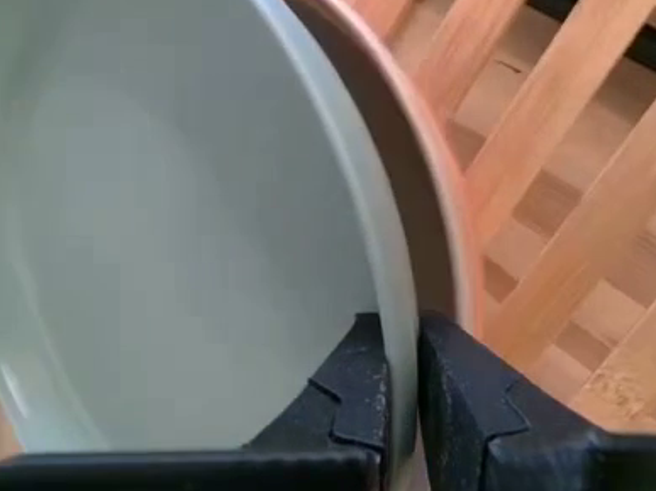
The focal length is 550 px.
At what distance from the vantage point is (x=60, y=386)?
20.1 centimetres

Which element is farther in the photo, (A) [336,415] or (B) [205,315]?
(B) [205,315]

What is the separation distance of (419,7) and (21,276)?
245mm

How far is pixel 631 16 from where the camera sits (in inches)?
4.74

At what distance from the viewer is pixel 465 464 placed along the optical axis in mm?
68

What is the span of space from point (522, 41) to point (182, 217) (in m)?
0.219

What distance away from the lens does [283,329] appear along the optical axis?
13.8cm

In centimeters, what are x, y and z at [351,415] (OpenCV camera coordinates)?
(0.3, 2.0, 6.5)

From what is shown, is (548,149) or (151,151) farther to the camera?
(151,151)

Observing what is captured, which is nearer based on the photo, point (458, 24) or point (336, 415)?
point (336, 415)

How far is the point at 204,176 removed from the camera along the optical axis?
0.483 ft

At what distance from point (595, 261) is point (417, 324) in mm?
59

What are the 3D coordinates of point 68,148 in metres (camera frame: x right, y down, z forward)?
(-0.083, -0.031, 0.179)

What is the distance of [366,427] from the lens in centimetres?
6.3

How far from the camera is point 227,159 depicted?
13.7cm

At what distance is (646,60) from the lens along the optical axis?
10.17 inches

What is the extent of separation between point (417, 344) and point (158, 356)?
4.45 inches
